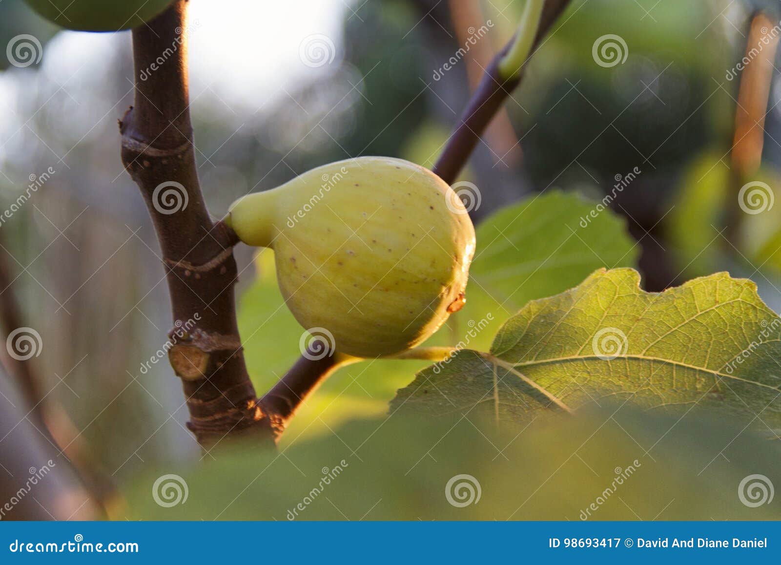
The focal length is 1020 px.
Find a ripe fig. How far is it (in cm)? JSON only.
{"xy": [365, 251], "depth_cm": 22.9}
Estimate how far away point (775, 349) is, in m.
0.223
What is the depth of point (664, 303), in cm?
24.1
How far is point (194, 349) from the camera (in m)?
0.227
